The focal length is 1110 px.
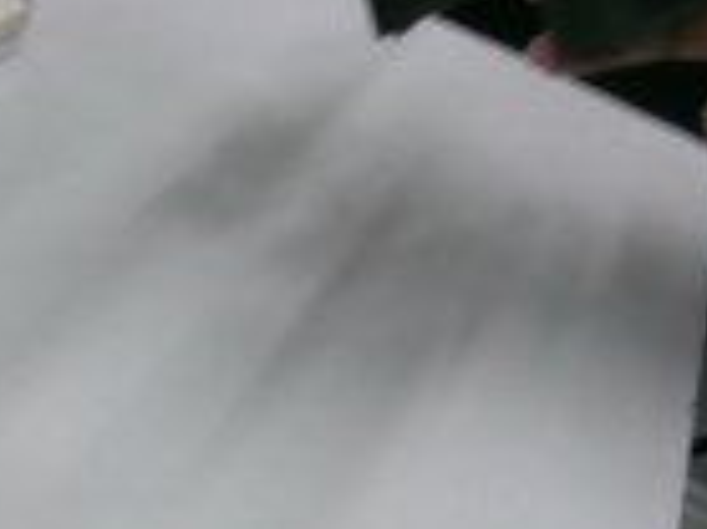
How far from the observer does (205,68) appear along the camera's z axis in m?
0.420

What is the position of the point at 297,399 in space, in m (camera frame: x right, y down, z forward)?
(-0.015, 0.035, 0.287)

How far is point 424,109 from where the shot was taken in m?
0.455

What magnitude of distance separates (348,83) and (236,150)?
3.38 inches

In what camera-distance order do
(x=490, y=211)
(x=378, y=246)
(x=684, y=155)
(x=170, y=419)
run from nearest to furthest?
1. (x=170, y=419)
2. (x=378, y=246)
3. (x=490, y=211)
4. (x=684, y=155)

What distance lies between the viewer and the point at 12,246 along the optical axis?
29.6 cm

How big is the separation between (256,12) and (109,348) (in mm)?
235

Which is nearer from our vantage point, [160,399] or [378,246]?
[160,399]

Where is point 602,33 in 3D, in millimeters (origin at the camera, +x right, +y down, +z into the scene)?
(46, -44, 228)

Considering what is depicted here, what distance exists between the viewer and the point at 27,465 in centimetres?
23.6

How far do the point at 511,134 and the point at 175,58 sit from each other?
0.454ft

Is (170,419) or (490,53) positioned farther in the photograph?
(490,53)

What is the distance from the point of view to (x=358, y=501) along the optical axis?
26.6 cm

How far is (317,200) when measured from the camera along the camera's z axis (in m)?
0.370

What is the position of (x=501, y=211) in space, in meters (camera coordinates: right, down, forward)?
(0.050, -0.018, 0.410)

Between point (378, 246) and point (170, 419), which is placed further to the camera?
point (378, 246)

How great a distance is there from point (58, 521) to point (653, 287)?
9.61 inches

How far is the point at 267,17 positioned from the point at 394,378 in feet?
0.719

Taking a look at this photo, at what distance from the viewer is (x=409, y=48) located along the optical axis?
499mm

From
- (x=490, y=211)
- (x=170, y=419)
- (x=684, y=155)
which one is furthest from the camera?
(x=684, y=155)

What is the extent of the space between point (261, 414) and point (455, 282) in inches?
4.07

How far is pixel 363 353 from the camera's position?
1.029 feet

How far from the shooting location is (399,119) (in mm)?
441
